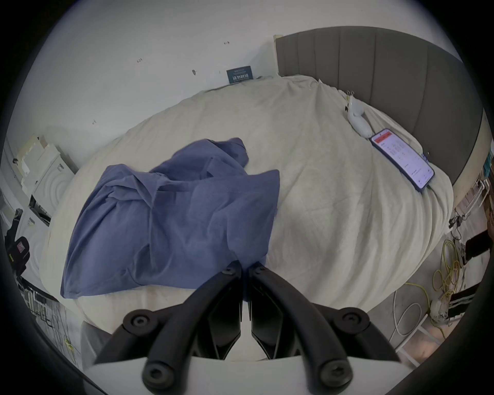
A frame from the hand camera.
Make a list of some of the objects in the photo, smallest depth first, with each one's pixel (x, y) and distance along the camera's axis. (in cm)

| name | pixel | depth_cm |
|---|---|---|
| white handheld device | [355, 109] | 24.9 |
| dark teal box | [237, 75] | 81.4 |

